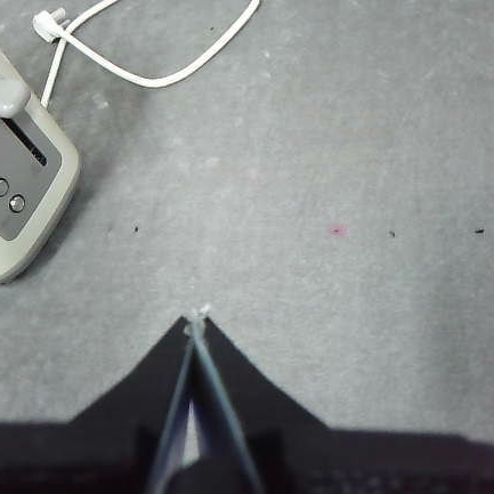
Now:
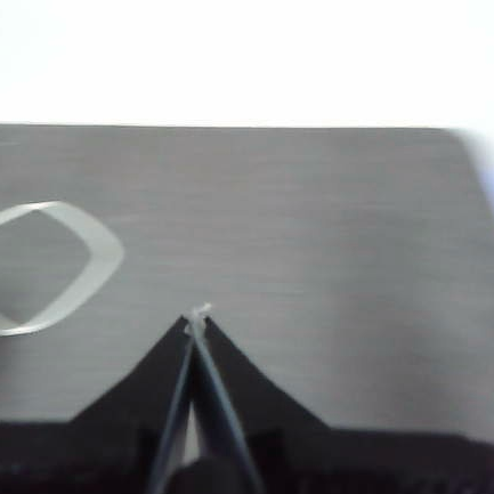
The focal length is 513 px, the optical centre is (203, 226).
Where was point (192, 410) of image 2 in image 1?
on the gripper
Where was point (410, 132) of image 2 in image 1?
out of view
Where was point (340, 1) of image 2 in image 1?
out of view
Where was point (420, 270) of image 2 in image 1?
out of view
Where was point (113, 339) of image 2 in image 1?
[255, 83]
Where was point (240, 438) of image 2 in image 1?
on the gripper
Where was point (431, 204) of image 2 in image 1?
out of view
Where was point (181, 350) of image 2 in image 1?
on the gripper
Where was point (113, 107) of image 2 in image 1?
out of view
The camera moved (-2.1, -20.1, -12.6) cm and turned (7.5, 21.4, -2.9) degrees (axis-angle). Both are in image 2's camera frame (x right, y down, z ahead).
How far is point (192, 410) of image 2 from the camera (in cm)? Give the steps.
Match in image 1: it moves with the camera, so can't triangulate
Estimated depth ≈ 12.2 cm
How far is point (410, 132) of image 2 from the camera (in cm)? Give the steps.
Match in image 1: out of view, so can't triangulate
Estimated depth ≈ 83.2 cm
